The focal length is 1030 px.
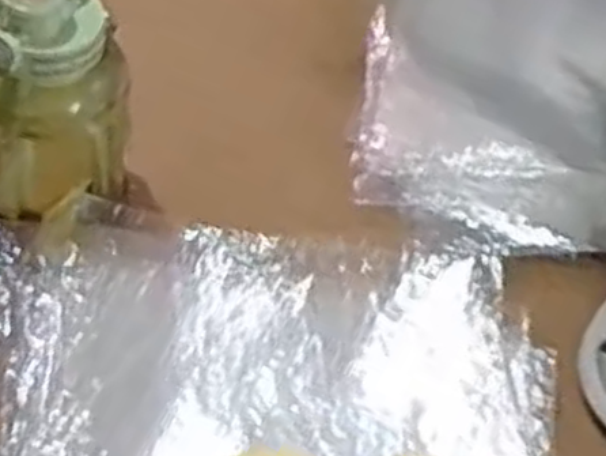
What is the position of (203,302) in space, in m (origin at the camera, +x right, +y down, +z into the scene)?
(-0.067, 0.050, 0.687)

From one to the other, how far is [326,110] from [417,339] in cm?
24.7

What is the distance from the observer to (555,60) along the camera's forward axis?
0.876 meters

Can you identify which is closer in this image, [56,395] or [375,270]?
[56,395]

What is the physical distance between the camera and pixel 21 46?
0.597 metres

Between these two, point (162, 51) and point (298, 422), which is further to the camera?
point (162, 51)

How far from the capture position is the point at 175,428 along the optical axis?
2.102 ft

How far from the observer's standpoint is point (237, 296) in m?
0.695

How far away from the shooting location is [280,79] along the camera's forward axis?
0.881 metres

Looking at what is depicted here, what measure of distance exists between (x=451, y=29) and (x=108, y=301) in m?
0.403

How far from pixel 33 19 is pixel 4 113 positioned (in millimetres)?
76

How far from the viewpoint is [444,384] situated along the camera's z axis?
0.682 metres

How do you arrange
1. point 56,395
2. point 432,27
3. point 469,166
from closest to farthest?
point 56,395 → point 469,166 → point 432,27

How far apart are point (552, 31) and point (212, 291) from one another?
1.375 ft

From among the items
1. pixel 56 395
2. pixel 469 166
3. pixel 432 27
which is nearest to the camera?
pixel 56 395

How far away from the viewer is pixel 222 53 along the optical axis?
0.879 m

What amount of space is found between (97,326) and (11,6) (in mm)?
206

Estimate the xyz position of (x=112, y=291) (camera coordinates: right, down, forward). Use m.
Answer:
(-0.124, 0.042, 0.666)

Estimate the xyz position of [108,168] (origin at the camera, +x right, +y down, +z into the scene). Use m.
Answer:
(-0.131, -0.040, 0.683)

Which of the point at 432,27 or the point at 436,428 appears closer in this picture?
the point at 436,428

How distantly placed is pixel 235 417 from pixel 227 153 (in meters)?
0.259

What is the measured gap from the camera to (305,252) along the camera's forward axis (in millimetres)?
713

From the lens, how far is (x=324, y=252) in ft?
2.344
